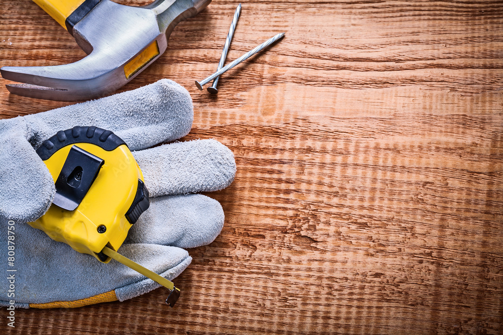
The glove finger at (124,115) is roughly 0.037m across.
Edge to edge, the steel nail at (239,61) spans 0.003m.
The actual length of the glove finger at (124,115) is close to 0.107m.
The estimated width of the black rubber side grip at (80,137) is 0.010m.
